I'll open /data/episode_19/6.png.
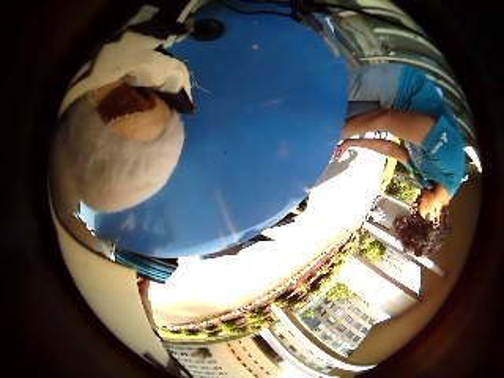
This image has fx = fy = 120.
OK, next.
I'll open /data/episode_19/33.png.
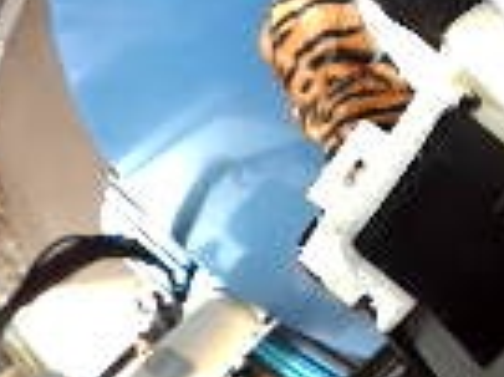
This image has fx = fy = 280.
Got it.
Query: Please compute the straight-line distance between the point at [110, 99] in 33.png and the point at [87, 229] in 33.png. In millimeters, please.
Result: 2046
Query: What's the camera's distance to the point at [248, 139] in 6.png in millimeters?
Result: 234
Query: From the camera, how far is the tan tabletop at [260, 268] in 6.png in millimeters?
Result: 2338
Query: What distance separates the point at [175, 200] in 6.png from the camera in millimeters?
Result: 199
